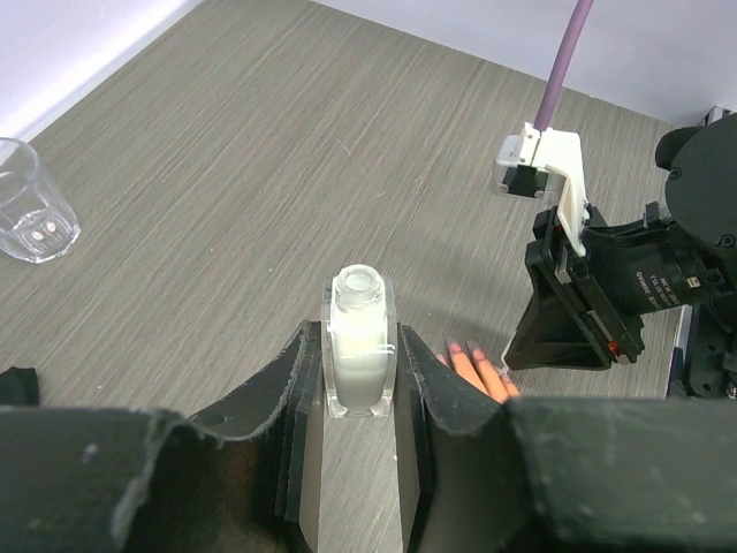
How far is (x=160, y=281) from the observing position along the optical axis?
421mm

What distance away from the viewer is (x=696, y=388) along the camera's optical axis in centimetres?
38.5

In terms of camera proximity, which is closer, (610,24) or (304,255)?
(304,255)

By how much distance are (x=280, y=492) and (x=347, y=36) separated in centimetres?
66.1

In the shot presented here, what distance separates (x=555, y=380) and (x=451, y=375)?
1.090 ft

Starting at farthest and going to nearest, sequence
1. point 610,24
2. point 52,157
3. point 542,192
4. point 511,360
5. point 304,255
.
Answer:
1. point 610,24
2. point 52,157
3. point 304,255
4. point 511,360
5. point 542,192

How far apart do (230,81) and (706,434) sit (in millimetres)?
624

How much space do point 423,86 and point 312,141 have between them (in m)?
0.168

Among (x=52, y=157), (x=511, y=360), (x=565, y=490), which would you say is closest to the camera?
(x=565, y=490)

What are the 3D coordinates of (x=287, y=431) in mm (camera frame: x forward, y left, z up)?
(77, 14, -26)

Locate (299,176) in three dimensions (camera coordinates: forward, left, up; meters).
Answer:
(0.491, 0.076, 0.111)

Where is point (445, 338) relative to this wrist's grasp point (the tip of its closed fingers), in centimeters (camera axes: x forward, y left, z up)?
(25.6, -7.1, -3.5)

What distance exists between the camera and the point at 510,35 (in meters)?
0.601

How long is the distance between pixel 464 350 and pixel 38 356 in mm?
367

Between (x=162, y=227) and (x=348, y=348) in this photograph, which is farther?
(x=162, y=227)

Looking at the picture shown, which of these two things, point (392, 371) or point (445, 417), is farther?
point (392, 371)

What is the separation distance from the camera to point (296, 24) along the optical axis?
627mm

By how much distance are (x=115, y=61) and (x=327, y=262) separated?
0.414 metres

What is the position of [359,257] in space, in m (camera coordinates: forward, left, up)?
(0.443, 0.010, 0.021)

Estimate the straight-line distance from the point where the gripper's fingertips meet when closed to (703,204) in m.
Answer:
0.150

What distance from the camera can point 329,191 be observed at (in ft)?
1.583

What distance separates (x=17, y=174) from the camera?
1.315 feet

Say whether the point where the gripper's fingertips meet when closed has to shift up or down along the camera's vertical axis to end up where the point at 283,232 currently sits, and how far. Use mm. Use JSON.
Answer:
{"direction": "up", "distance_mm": 65}

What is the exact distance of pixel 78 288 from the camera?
414 millimetres

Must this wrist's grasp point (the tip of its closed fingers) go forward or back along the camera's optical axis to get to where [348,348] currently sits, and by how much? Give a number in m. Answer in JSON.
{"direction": "back", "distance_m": 0.031}

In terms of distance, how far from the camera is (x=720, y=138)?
0.588 feet

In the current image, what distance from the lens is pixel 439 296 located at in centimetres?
42.6
